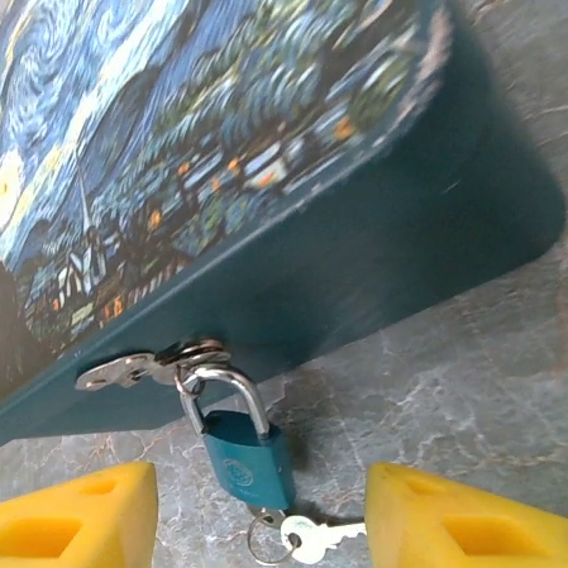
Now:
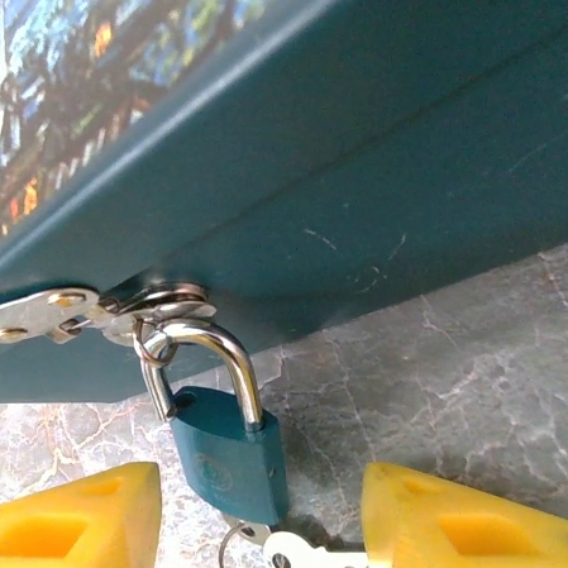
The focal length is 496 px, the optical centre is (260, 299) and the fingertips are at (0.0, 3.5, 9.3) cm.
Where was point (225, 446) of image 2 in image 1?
[245, 451]
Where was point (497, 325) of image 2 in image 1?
[433, 349]
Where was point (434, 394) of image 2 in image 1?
[394, 402]
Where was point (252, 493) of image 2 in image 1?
[267, 487]
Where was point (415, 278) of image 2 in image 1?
[371, 320]
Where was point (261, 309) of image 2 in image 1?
[262, 351]
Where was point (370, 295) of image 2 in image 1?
[340, 334]
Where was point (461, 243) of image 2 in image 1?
[394, 297]
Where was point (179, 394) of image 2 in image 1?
[208, 416]
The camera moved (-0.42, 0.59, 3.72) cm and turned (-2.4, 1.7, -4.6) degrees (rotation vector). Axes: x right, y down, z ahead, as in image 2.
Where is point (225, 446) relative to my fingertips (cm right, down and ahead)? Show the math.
Same point in image 1: (245, 451)
Lens distortion: small
With the camera's turn undone = (245, 451) rotated by (2.4, -1.7, 4.6) degrees = (219, 427)
Shift in y = 427 - 446 = -19 px
Pixels from centre = 427 - 299 = 128 px
Depth = (focal length * move down - pixels from centre * move ahead) / shift = (496 * 0.59 - 128 * 3.72) / (-19) = (292.64 - 476.16) / (-19) = -183.52 / (-19) = 9.7 cm
Right of the camera = (x - centre x) * depth / focal length = (225 - 260) * 9.7 / 496 = -0.7 cm
Down from the camera = (y - centre y) * depth / focal length = (446 - 299) * 9.7 / 496 = 2.9 cm
From the fingertips = (right, down, depth) - fingertips = (-0.7, 2.9, 9.7) - (0.0, 3.5, 9.3) = (-0.7, -0.6, 0.4) cm
Between the fingers? maybe
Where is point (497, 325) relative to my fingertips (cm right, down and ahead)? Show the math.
Same point in image 1: (433, 349)
Lens distortion: small
With the camera's turn undone = (433, 349) rotated by (2.4, -1.7, 4.6) degrees = (412, 341)
Shift in x = 412 - 497 = -85 px
Pixels from centre = 412 - 260 = 152 px
Depth = (focal length * move right - pixels from centre * move ahead) / shift = (496 * (-0.42) - 152 * 3.72) / (-85) = (-208.32 - 565.44) / (-85) = -773.76 / (-85) = 9.1 cm
Right of the camera = (x - centre x) * depth / focal length = (497 - 260) * 9.1 / 496 = 4.3 cm
Down from the camera = (y - centre y) * depth / focal length = (325 - 299) * 9.1 / 496 = 0.5 cm
From the fingertips = (right, down, depth) - fingertips = (4.3, 0.5, 9.1) - (0.0, 3.5, 9.3) = (4.3, -3.0, -0.2) cm
Between the fingers? no
